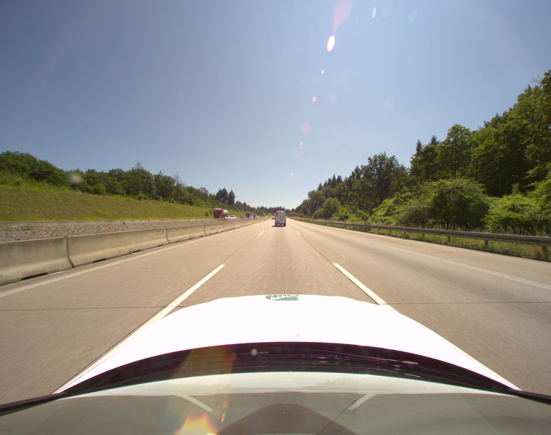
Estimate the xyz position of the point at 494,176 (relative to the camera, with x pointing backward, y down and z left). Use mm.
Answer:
(-26933, -5368, -29124)

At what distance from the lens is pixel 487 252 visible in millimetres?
8291

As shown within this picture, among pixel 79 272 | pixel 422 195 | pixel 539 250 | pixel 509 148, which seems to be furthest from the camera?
pixel 509 148

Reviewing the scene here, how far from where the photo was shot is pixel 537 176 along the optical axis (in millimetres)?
23636

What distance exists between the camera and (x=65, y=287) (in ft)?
16.1

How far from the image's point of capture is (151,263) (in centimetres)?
753

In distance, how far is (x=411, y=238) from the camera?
1370 cm

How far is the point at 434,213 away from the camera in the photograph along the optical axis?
1717 centimetres

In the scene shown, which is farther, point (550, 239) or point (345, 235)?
point (345, 235)

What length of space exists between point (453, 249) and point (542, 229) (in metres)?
5.45

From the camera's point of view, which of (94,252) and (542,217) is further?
(542,217)

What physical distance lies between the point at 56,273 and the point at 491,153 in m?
43.1

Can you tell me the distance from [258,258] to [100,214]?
139 feet

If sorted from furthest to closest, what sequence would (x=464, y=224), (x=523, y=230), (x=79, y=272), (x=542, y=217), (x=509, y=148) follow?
(x=509, y=148)
(x=464, y=224)
(x=523, y=230)
(x=542, y=217)
(x=79, y=272)

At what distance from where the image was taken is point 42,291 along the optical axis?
15.3ft

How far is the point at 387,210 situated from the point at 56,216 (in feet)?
155

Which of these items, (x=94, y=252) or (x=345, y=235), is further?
(x=345, y=235)

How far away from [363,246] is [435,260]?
12.1 ft

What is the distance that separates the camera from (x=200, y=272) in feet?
19.4

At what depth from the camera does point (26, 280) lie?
5.58m

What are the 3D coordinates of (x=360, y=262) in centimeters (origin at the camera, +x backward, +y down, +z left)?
(-681, 147, -282)

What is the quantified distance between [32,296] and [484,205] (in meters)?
21.5

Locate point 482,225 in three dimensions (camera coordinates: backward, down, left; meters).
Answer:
(-14.01, 0.57, -14.23)
